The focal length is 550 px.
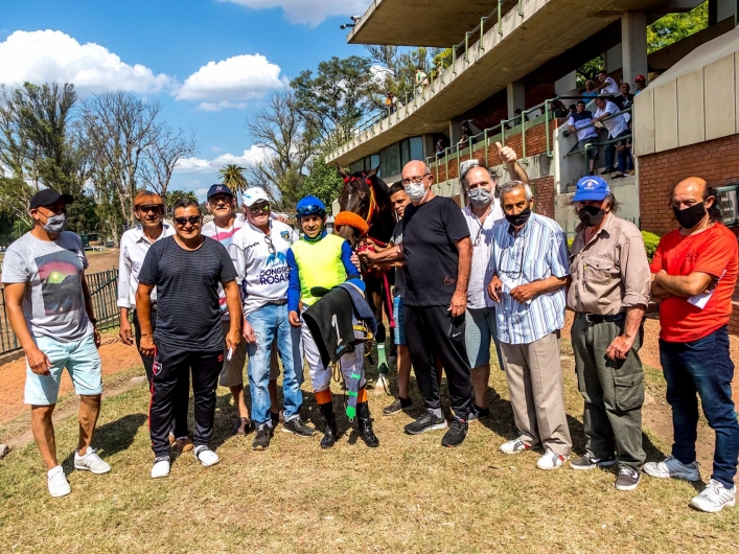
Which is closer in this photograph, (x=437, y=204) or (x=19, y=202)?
(x=437, y=204)

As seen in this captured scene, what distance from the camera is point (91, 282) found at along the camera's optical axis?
46.9 ft

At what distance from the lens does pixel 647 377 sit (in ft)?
18.2

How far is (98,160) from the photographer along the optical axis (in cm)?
4324

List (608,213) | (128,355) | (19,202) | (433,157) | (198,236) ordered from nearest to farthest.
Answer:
1. (608,213)
2. (198,236)
3. (128,355)
4. (433,157)
5. (19,202)

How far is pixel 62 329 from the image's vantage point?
12.7 ft

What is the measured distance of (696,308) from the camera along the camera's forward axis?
10.3 ft

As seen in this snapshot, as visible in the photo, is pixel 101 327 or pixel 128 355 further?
pixel 101 327

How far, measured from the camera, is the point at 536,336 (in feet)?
12.3

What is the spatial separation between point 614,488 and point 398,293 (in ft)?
7.38

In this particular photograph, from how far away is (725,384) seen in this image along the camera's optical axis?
3.11 metres

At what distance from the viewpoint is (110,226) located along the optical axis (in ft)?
177

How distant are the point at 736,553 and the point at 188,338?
11.4 feet

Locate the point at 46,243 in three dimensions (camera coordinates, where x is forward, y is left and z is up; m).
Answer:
(3.85, 2.25, 0.24)

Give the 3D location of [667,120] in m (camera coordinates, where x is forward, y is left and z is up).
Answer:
(8.81, -4.72, 2.47)

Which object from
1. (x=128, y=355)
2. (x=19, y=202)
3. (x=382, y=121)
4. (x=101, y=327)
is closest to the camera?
(x=128, y=355)

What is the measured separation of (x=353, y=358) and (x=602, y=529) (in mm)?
2030

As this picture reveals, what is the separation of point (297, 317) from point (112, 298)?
1074 centimetres

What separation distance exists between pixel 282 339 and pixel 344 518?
1.72m

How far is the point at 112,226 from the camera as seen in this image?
52.2 meters

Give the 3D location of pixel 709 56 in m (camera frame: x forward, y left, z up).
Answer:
(8.21, -5.00, 3.24)

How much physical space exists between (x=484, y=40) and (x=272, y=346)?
51.4ft
